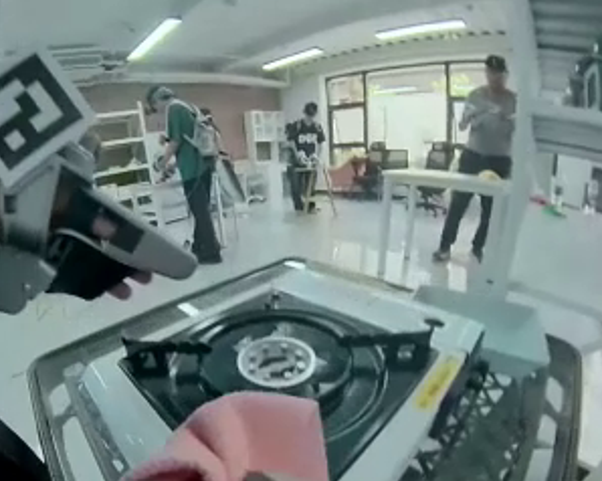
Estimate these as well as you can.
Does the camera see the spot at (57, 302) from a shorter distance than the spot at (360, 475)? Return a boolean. False
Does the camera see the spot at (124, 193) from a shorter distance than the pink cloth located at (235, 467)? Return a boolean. False
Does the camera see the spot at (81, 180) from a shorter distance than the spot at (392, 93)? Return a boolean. True
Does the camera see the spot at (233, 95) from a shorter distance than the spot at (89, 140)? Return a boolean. False
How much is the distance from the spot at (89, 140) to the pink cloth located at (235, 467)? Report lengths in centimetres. Approx. 22 cm.
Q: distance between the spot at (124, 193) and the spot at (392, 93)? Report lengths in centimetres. Approx. 465 cm.
